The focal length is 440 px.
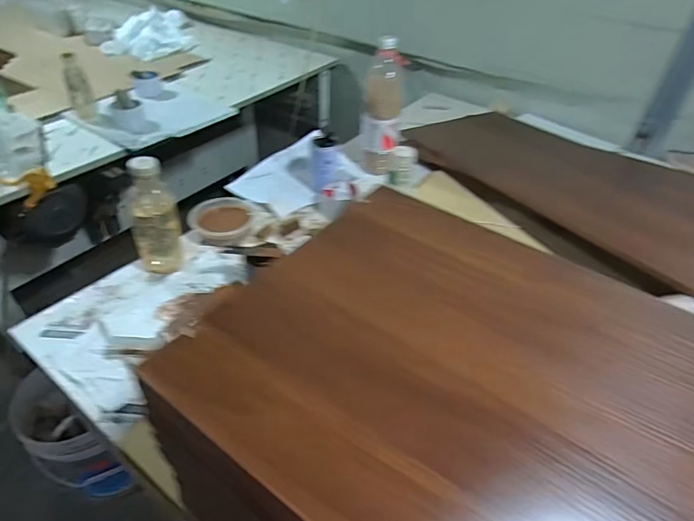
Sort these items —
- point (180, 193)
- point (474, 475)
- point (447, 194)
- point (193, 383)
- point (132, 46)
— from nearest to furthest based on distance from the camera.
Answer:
point (474, 475) → point (193, 383) → point (447, 194) → point (132, 46) → point (180, 193)

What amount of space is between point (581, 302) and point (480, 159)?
1.042m

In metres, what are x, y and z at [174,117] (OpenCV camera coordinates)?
(-0.486, -0.405, 1.231)

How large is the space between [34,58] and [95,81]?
0.703 meters

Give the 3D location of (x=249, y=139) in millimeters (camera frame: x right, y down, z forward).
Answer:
(-452, -559, 2019)

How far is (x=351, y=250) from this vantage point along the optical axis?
1.485 feet

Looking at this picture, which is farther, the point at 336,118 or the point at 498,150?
the point at 336,118

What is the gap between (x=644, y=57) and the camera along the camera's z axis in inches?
45.47

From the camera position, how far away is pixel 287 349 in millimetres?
348

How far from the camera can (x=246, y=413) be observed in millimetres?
303

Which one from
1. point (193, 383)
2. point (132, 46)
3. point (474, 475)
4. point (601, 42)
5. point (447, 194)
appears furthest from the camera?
point (132, 46)

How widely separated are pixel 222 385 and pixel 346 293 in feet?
0.463

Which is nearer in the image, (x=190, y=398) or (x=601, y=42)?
(x=190, y=398)

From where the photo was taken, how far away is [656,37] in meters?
1.116

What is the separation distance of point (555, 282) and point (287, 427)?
0.292 meters

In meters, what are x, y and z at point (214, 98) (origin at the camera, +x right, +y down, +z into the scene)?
(-0.428, -0.526, 1.413)

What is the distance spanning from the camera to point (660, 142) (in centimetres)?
117.7

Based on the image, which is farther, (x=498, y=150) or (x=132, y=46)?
(x=132, y=46)

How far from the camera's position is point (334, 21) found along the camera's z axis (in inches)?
67.66

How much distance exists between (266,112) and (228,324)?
1.785 m

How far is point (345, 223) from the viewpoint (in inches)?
19.06

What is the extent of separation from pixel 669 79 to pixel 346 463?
4.320 feet

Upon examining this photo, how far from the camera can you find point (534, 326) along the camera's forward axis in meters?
0.384
